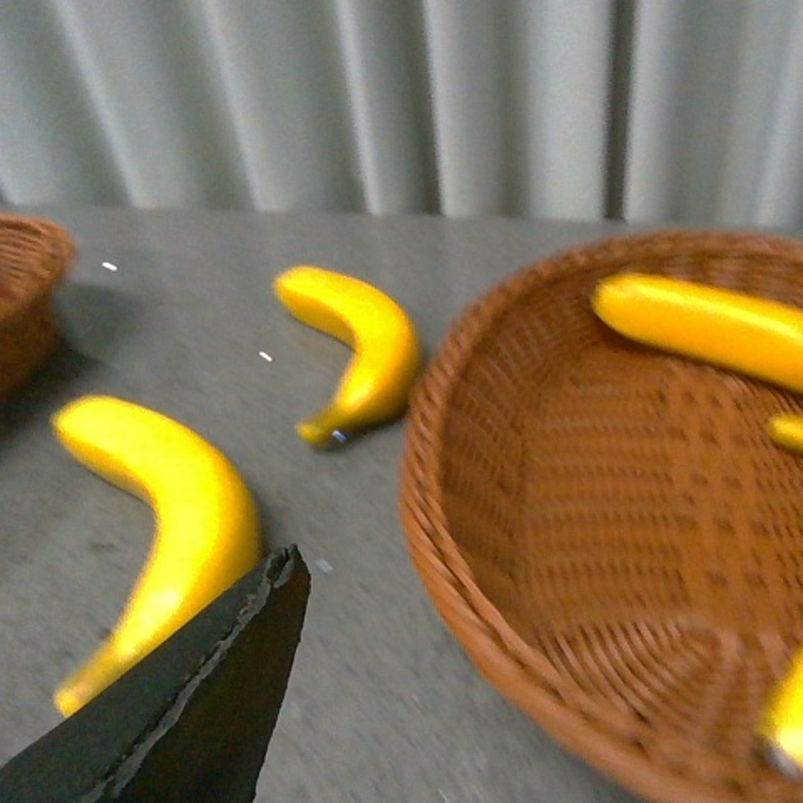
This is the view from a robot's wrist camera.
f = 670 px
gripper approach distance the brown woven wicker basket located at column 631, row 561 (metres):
0.13
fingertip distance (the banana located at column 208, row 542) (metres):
0.20
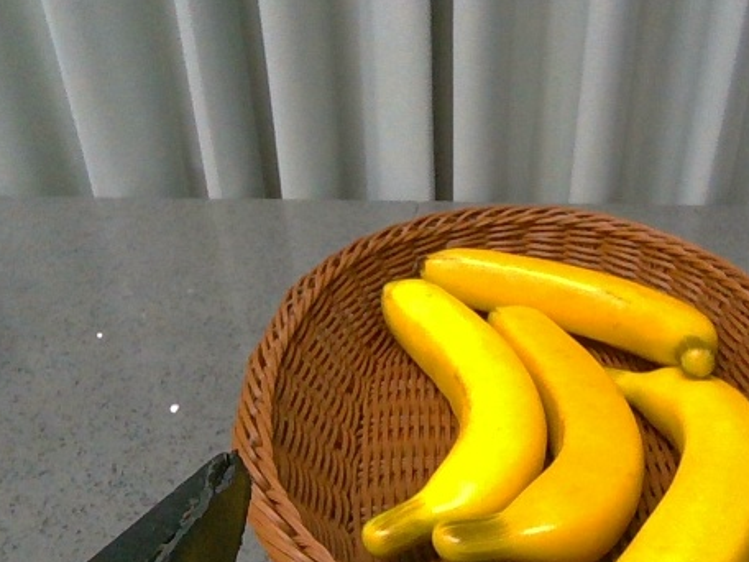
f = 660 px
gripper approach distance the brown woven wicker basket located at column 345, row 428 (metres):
0.18
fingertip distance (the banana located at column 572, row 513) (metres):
0.16
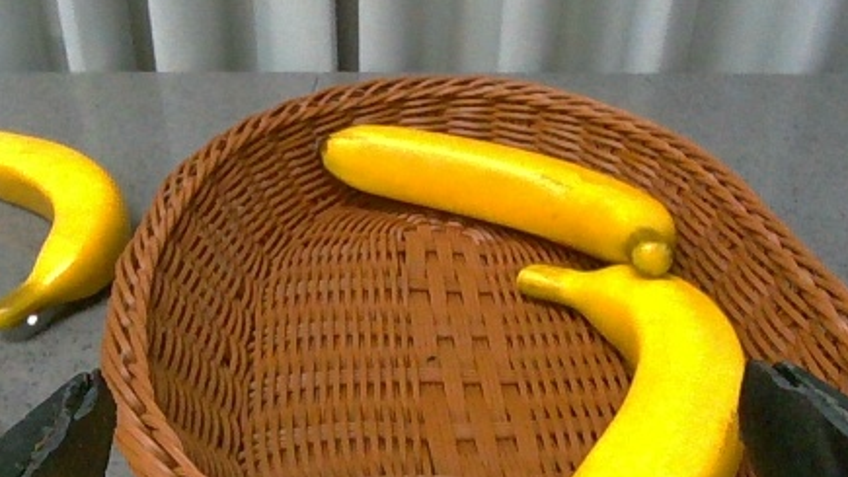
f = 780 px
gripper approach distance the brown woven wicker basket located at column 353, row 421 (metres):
0.14
